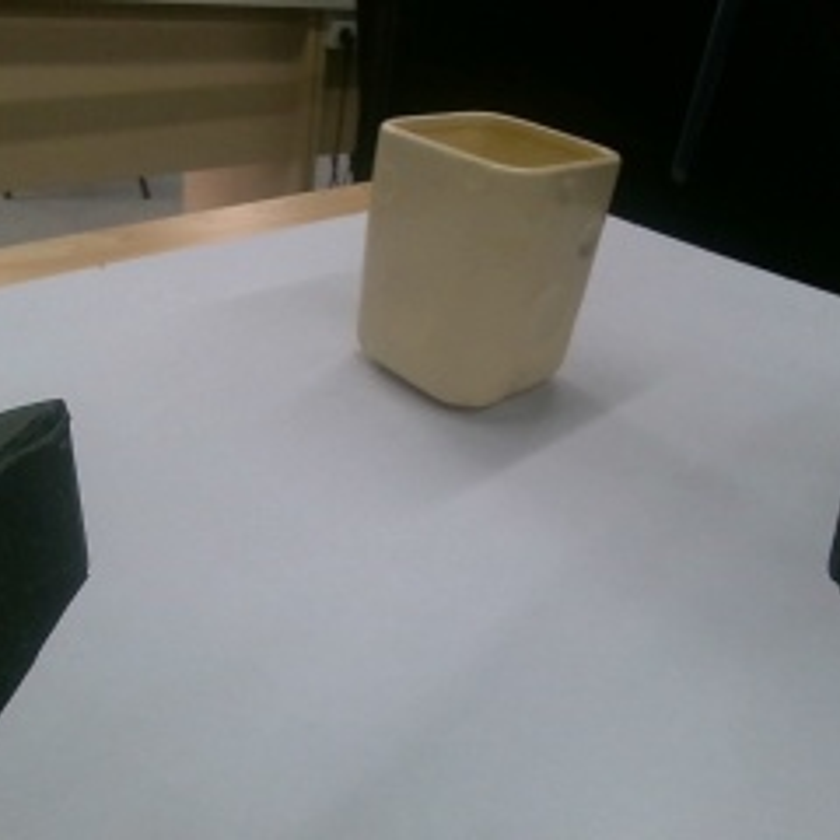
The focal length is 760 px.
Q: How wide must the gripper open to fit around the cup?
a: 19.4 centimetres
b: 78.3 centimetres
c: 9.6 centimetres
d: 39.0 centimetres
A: c
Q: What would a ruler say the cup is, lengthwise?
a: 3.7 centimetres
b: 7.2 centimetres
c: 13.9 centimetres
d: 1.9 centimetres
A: c
